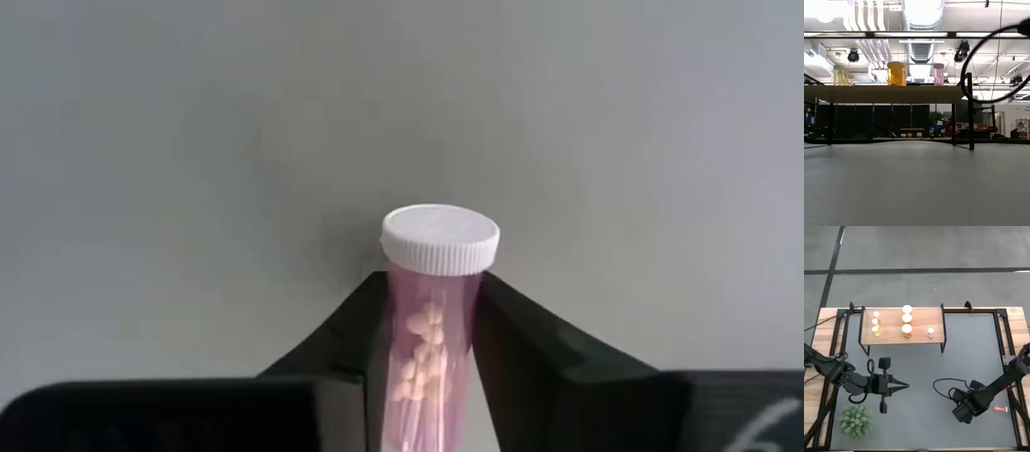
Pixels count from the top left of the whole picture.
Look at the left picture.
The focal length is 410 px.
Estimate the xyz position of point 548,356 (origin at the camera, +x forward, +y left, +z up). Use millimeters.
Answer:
(65, -24, -21)

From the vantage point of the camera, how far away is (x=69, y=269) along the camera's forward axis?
10.6 cm

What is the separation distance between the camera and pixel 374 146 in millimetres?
104

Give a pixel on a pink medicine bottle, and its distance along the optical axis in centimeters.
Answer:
(431,302), 9.1 centimeters

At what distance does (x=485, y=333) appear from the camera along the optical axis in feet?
0.306

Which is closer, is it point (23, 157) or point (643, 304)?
point (23, 157)

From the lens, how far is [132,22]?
92mm

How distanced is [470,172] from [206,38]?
7.1 centimetres

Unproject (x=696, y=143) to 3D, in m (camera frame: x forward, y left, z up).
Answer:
(0.110, -0.081, 0.022)

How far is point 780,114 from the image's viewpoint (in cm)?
11.0

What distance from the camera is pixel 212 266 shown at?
108 mm

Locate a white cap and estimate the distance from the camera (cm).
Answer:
(439, 239), 8.9 cm

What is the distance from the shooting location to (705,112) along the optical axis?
0.355 ft

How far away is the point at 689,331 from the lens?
126 mm

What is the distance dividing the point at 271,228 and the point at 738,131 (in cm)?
12.9

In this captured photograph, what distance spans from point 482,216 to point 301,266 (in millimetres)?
50

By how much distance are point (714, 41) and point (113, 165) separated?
0.509ft
